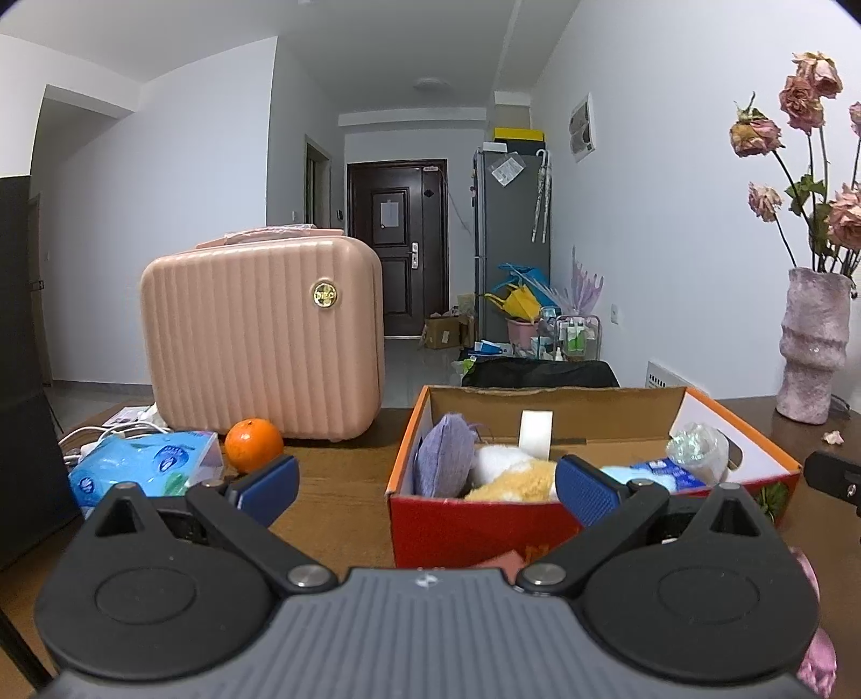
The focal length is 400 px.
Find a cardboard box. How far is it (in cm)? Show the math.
Position in the image: (440, 333)
Edges: (423, 332), (460, 332)
Size in the image = 460 - 423 = 37 px
True size ≈ 38.9 cm
Depth = focal length · true size / size in the image = 400 · 38.9 / 37 = 420.5 cm
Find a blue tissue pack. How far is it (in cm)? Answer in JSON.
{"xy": [166, 464], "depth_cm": 28.1}
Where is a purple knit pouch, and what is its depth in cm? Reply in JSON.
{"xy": [444, 459], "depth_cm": 28.6}
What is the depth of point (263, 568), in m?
0.060
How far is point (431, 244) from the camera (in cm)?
454.7
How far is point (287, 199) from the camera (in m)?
2.740
